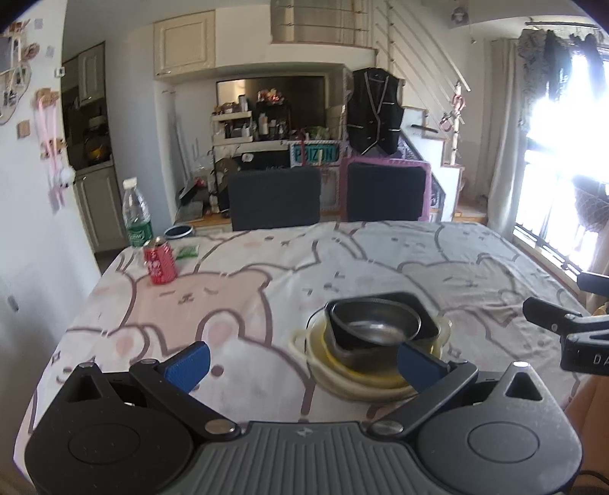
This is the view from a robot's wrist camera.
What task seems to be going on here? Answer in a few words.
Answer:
Stacking or unstacking dishes
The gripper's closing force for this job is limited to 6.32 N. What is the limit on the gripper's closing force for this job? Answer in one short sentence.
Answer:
The closing force is limited to 6.32 N.
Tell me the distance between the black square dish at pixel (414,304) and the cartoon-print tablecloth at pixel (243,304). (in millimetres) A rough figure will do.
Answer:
around 313 millimeters
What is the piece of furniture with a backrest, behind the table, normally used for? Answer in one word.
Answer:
Sitting
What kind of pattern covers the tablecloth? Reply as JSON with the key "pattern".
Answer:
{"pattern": "cartoon animals"}
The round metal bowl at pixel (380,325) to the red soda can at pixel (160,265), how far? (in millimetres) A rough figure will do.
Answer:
around 474 millimeters
